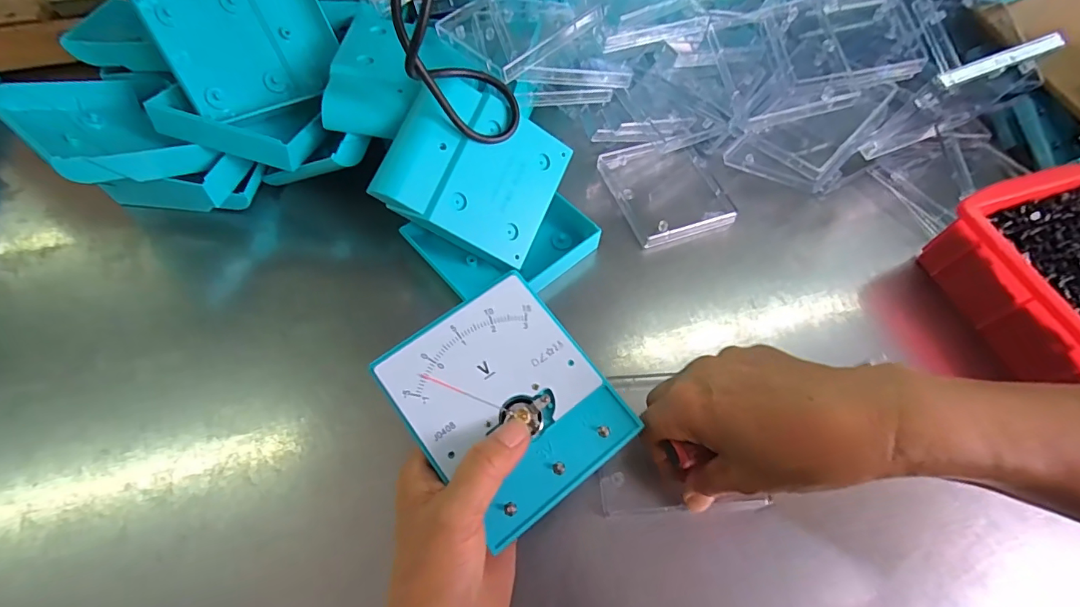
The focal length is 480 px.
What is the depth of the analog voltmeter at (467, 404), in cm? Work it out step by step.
Edge pixels: (445, 313), (569, 494)
Actual size ~ 11.6 cm
Size in the image = sqrt((569 - 445)**2 + (494 - 313)**2) = 219 px
Distance from the camera = focal length * actual size / size in the image = 480 * 11.6 / 219 = 25.4 cm
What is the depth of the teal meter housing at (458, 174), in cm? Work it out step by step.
Edge pixels: (398, 130), (548, 208)
Actual size ~ 12.3 cm
Size in the image = sqrt((548 - 398)**2 + (208 - 130)**2) = 169 px
Distance from the camera = focal length * actual size / size in the image = 480 * 12.3 / 169 = 34.9 cm
